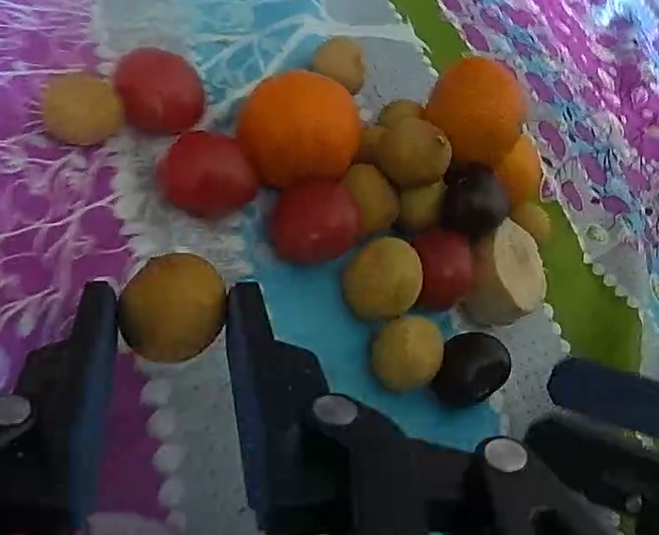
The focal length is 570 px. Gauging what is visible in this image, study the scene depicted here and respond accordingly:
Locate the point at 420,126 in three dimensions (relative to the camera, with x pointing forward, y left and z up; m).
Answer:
(0.194, -0.033, 0.047)

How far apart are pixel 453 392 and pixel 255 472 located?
0.11 metres

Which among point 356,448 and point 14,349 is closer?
point 356,448

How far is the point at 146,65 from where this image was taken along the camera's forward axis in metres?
0.17

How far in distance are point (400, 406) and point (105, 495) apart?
0.306ft

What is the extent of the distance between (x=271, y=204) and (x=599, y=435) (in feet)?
0.42

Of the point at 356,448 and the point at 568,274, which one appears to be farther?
the point at 568,274

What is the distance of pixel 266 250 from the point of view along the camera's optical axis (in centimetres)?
18.1

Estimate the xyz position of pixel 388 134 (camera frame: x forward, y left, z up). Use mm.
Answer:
(196, -22, 45)

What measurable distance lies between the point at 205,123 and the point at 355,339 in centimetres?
9.0

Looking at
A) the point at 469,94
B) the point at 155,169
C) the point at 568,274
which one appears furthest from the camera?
the point at 568,274

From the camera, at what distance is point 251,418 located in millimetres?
87

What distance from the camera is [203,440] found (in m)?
0.14

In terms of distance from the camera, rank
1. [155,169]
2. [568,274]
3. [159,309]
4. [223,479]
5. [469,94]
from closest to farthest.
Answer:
1. [159,309]
2. [223,479]
3. [155,169]
4. [469,94]
5. [568,274]

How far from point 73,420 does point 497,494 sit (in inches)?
2.37

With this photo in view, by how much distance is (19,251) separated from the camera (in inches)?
5.38

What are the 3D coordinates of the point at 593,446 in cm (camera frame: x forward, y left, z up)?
(14.0, -7.5, -5.1)

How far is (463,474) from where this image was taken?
3.17 inches

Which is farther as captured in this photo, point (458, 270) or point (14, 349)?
point (458, 270)

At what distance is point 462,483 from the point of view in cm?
7.9

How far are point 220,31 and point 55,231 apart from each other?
0.12 m

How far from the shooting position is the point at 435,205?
0.20 meters

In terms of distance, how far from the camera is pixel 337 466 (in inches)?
3.07
